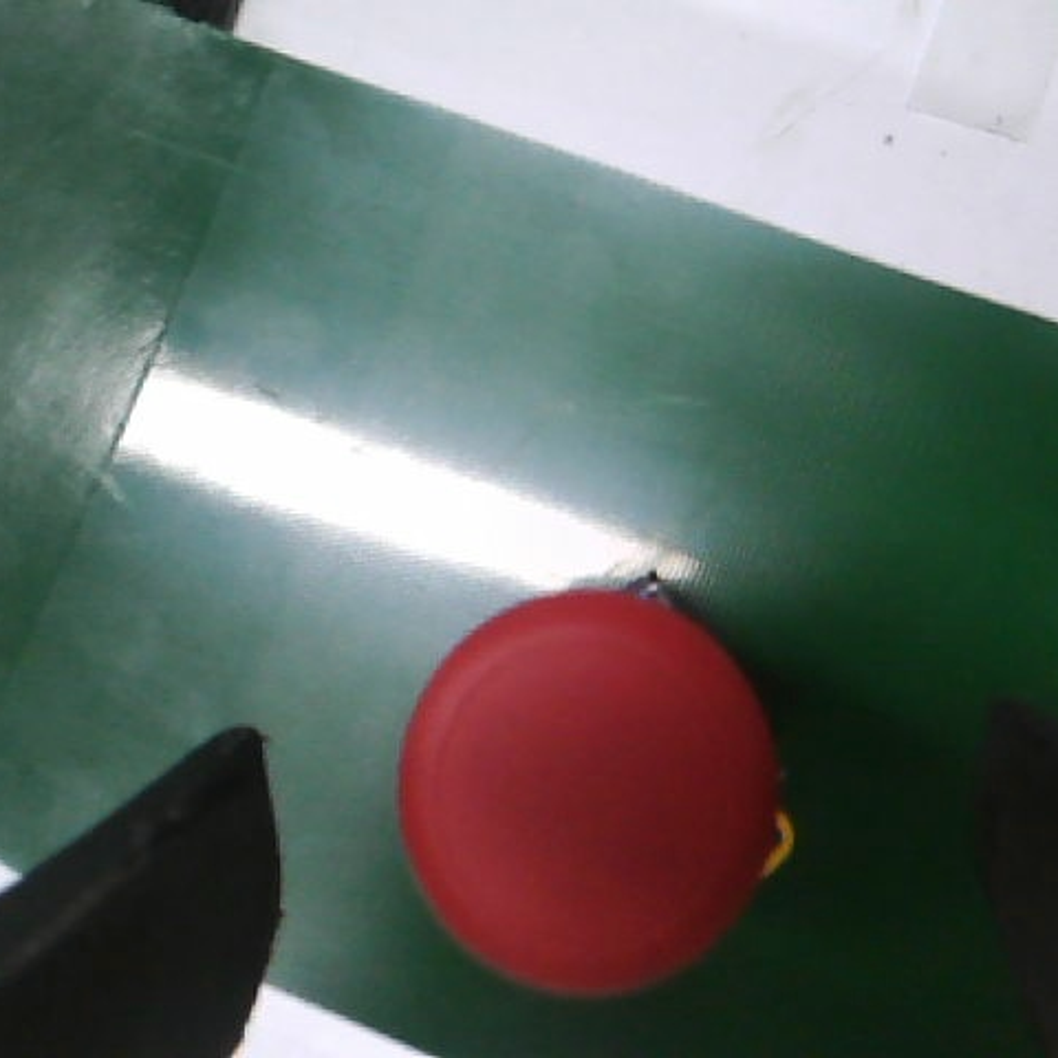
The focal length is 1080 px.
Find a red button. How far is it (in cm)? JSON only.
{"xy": [589, 765], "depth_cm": 12.2}
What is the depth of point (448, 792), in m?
0.123
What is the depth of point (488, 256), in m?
0.195
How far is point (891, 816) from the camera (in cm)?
17.8
